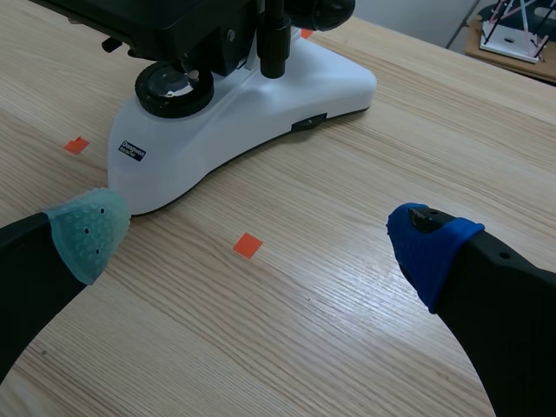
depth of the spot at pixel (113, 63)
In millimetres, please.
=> 415 millimetres
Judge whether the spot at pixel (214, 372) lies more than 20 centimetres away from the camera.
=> Yes
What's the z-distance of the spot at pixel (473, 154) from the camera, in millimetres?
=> 365 millimetres
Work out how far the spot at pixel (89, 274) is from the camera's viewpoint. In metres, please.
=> 0.10 metres
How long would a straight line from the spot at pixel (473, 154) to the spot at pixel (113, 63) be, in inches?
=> 17 inches
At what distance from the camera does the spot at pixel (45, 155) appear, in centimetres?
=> 34 centimetres
